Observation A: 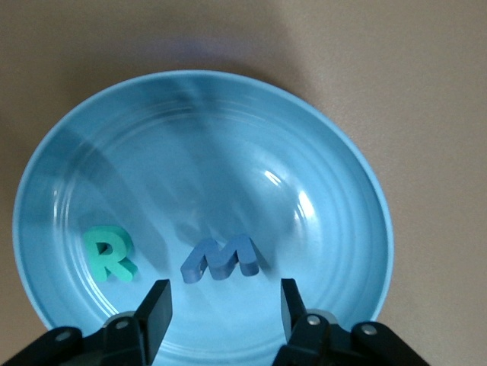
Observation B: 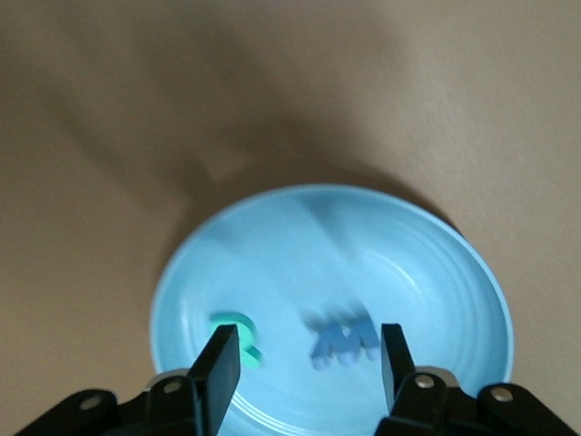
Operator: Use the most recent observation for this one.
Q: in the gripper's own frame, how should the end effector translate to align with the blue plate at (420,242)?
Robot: right 2.2 inches / up 1.0 inches
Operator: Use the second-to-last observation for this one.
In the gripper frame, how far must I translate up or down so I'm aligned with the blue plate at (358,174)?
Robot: up 2.6 inches
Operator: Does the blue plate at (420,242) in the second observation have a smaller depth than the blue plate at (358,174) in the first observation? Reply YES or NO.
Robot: NO
